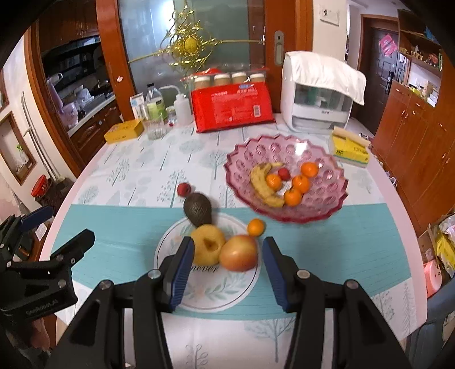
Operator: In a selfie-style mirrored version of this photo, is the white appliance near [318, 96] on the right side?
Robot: No
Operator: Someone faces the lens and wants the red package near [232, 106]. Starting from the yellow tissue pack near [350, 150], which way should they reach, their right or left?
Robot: Right
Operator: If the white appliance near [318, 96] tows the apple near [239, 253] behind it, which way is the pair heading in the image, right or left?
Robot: Right
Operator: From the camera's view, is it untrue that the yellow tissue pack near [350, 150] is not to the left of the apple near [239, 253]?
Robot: No
